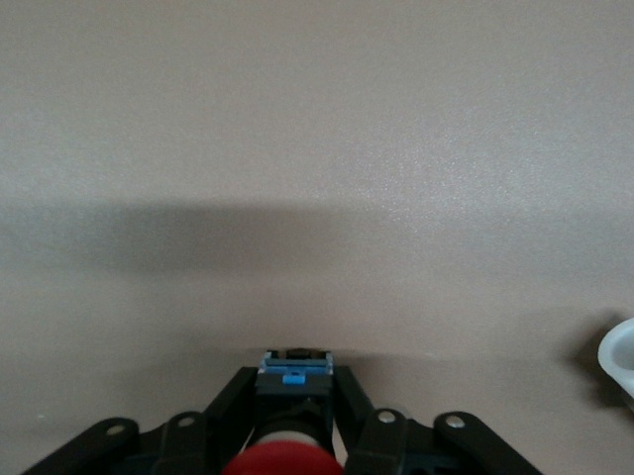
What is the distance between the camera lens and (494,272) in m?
0.169

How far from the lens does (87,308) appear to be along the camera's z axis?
0.170 m

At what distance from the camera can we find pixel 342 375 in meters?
0.145

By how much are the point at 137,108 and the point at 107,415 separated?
138 mm

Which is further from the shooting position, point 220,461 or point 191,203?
point 191,203

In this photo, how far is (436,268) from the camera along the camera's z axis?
16.9 centimetres

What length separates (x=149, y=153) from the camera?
6.45 inches

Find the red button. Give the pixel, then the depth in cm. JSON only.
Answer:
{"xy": [283, 460], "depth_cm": 9.3}

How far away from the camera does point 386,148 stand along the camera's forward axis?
164 mm

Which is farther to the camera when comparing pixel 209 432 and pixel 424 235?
pixel 424 235

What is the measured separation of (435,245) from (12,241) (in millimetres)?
185

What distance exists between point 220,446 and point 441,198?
12.6 centimetres

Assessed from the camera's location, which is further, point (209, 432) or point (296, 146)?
point (296, 146)

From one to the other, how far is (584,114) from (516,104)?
0.098 ft

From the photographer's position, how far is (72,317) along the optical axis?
6.69 inches

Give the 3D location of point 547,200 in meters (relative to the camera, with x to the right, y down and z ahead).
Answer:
(0.099, -0.018, 0.166)

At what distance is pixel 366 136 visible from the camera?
0.537 feet

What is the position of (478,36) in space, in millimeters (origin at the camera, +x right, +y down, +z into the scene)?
(67, -86, 160)
